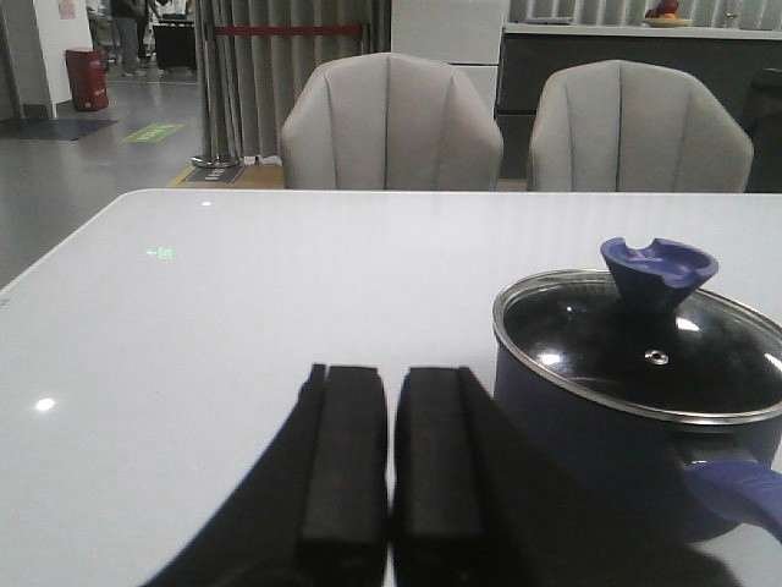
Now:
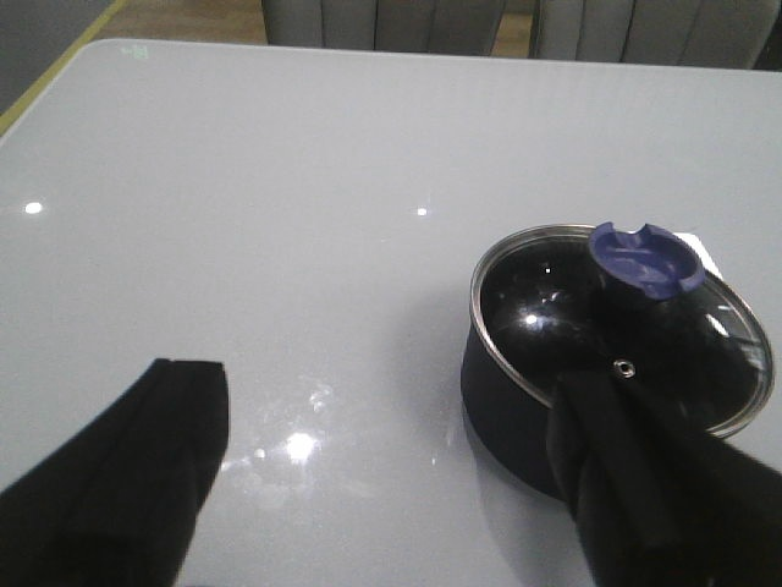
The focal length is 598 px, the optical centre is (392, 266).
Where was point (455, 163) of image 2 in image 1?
[468, 262]
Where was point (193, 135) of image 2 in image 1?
[221, 251]
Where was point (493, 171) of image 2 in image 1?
[505, 267]
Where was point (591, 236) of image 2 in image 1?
[604, 245]
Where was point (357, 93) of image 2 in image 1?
[372, 217]
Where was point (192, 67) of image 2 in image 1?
[221, 205]
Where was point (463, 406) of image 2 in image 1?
hidden
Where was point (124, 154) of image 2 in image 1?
[156, 267]
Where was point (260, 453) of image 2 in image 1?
hidden
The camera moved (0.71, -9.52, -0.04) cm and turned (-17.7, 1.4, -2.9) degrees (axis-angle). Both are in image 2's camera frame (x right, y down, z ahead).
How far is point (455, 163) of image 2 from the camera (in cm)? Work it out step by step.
Match in image 1: (468, 262)
Lens distortion: small
With the camera's turn undone = (468, 262) rotated by (17.7, -1.4, 2.9) degrees = (462, 75)
Disparity in y = 75 - 163 = -88 px
Pixels from centre = 75 - 266 = -191 px
Depth = (focal length * move down - pixels from centre * move ahead) / disparity = (598 * (-9.52) - (-191) * (-0.04)) / (-88) = (-5692.96 - 7.64) / (-88) = -5700.6 / (-88) = 64.8 cm
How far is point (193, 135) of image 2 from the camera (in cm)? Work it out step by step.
Match in image 1: (221, 251)
Lens distortion: small
With the camera's turn undone = (221, 251) rotated by (17.7, -1.4, 2.9) degrees = (200, 48)
Disparity in y = 48 - 135 = -87 px
Pixels from centre = 48 - 266 = -218 px
Depth = (focal length * move down - pixels from centre * move ahead) / disparity = (598 * (-9.52) - (-218) * (-0.04)) / (-87) = (-5692.96 - 8.72) / (-87) = -5701.68 / (-87) = 65.5 cm
